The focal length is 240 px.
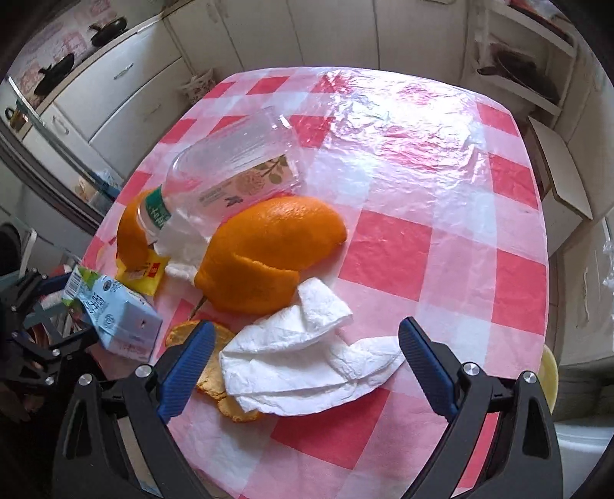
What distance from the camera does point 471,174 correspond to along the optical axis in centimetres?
16.2

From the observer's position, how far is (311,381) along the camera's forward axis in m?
0.111

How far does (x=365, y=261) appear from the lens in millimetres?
153

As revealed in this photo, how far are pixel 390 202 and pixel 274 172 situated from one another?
3.48 inches

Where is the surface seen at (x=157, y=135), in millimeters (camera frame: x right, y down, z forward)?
(-857, -695, 1016)

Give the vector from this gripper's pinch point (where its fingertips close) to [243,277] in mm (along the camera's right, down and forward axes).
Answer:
(-38, -25, 2)

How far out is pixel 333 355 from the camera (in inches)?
4.70

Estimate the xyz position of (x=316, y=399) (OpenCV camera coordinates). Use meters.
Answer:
(0.005, 0.074, 0.106)

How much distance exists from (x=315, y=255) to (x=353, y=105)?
7.77 inches

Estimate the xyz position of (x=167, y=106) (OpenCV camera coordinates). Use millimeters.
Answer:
(-808, -870, 985)

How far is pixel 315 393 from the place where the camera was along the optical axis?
0.109 meters

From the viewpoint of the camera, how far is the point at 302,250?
0.451 feet

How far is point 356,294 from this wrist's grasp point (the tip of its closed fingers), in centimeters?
3.5

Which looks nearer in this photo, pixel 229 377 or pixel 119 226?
pixel 229 377

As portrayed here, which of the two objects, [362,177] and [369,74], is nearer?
[362,177]

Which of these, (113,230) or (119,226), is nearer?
(119,226)

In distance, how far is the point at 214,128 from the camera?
262mm

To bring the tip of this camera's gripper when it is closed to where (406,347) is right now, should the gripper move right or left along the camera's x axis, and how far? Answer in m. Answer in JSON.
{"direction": "right", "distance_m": 0.046}

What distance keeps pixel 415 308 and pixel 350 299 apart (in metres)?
0.041

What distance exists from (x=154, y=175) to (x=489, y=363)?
38.8cm

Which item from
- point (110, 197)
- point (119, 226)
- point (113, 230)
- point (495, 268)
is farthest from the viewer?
point (110, 197)

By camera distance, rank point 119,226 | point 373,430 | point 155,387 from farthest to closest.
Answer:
1. point 119,226
2. point 373,430
3. point 155,387

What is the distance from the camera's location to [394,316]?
133 mm

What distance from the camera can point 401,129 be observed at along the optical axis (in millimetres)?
198

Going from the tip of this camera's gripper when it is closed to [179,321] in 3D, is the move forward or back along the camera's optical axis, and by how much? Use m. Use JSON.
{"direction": "forward", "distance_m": 0.030}

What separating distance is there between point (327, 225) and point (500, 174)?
17.8cm

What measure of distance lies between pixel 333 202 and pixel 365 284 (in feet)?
0.223
